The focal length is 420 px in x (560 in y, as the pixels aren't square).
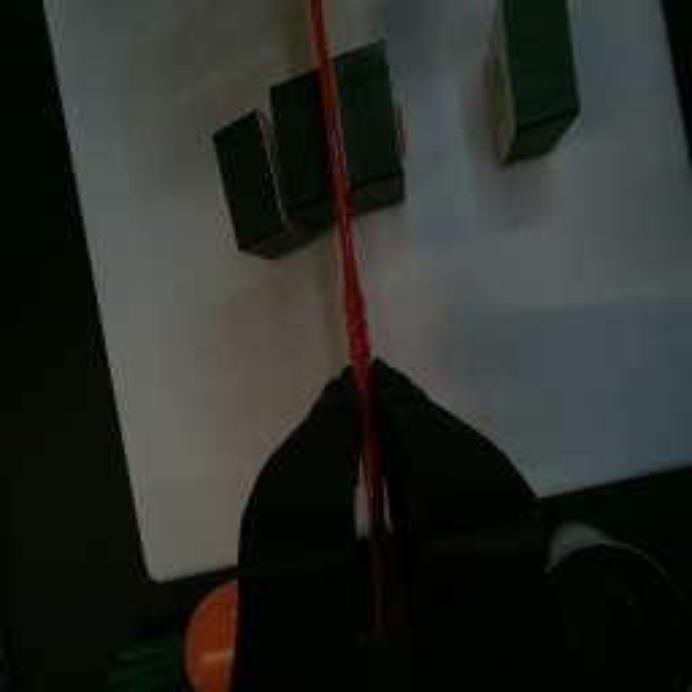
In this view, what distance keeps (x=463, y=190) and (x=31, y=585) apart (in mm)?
286

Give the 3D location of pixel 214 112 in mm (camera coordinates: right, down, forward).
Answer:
(-66, -87, 207)

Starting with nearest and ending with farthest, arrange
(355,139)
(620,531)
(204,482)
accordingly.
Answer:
(355,139), (620,531), (204,482)

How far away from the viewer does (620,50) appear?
17.1 cm

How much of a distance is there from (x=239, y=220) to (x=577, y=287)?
0.141 metres

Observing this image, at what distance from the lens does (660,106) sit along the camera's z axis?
0.169 meters

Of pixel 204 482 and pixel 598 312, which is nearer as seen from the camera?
pixel 598 312

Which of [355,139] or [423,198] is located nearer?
[355,139]

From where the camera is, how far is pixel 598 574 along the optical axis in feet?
0.559

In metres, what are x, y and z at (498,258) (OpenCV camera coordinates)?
(0.065, -0.029, 0.183)

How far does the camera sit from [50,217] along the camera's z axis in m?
0.230

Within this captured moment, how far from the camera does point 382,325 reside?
19.4 centimetres

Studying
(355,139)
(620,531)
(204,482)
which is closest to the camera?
(355,139)

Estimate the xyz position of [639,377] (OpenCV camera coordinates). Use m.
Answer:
(0.121, 0.009, 0.174)

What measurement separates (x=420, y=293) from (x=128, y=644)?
20.3cm

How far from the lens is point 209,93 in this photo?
0.207 meters

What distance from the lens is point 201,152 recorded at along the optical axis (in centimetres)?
20.9

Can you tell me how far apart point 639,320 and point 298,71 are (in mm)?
171

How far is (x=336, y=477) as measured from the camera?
0.083 metres

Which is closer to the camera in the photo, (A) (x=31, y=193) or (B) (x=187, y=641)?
(B) (x=187, y=641)

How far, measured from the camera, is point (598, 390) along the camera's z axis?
0.178m

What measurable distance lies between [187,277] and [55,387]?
0.095 m

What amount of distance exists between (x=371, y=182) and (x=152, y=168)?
0.130 m
